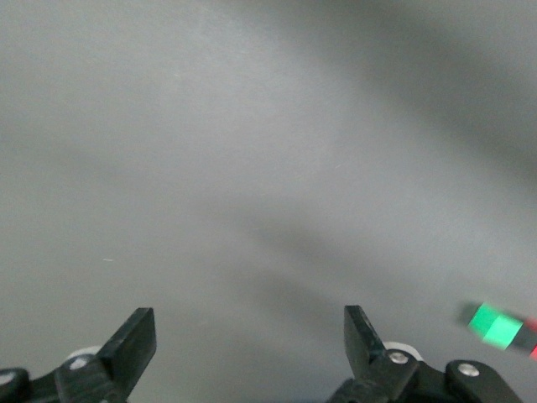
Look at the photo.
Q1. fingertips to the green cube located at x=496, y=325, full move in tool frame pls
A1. Move 31.3 centimetres to the right, 12.3 centimetres down and 26.1 centimetres forward.

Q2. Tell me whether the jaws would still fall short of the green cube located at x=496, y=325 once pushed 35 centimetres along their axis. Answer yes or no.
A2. no

